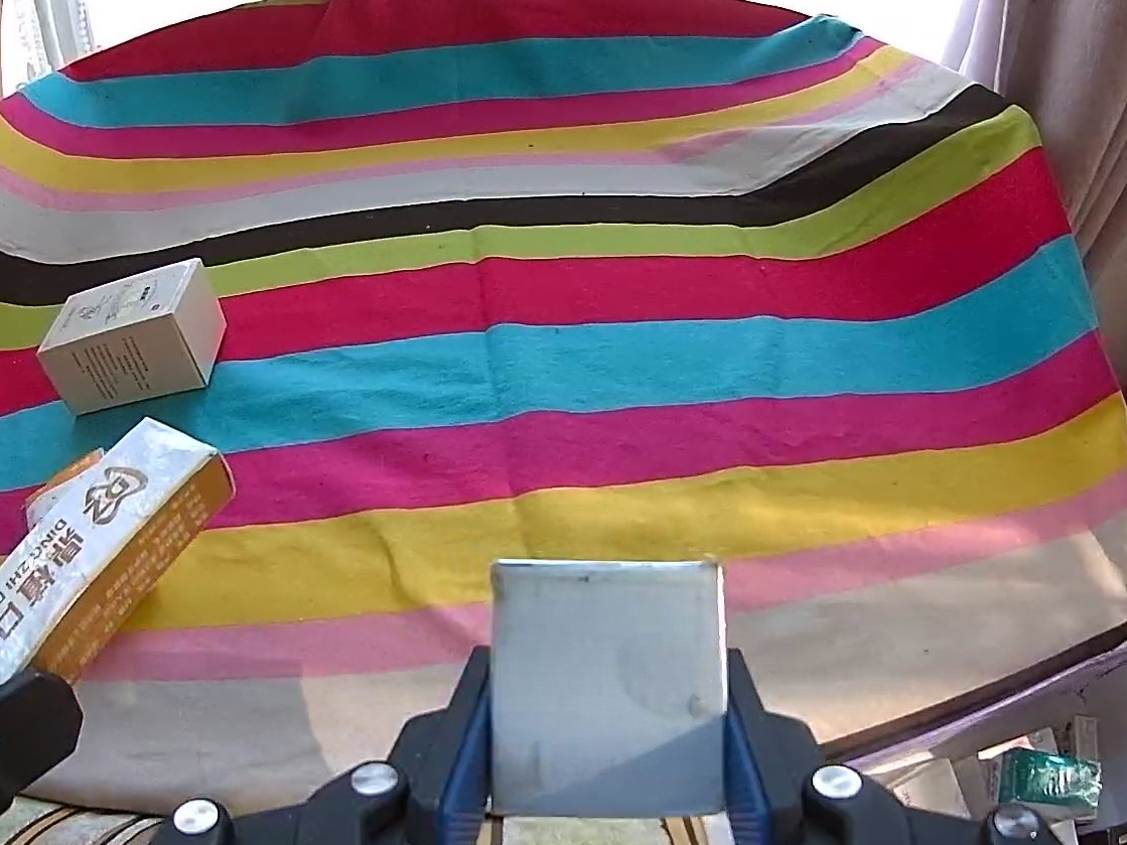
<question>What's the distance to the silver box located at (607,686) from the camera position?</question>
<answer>Looking through the camera, the silver box located at (607,686) is about 9.6 cm away.</answer>
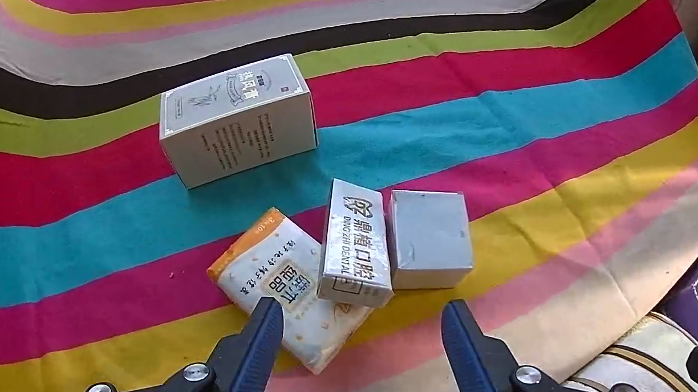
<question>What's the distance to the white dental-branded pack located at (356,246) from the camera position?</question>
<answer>Looking through the camera, the white dental-branded pack located at (356,246) is about 16.0 cm away.</answer>
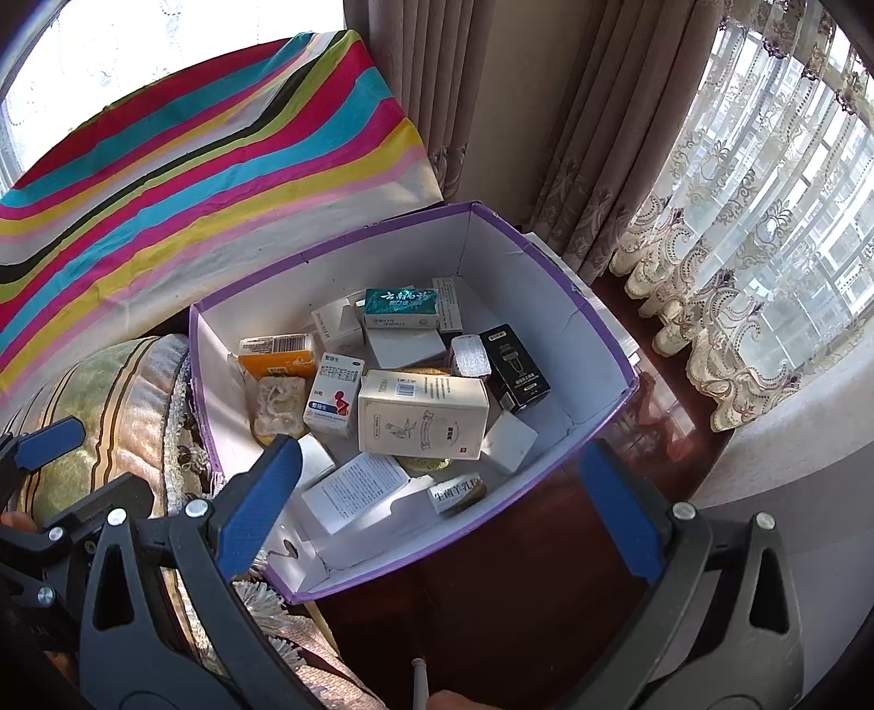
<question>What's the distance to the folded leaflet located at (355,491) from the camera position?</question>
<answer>Looking through the camera, the folded leaflet located at (355,491) is about 24.5 cm away.</answer>
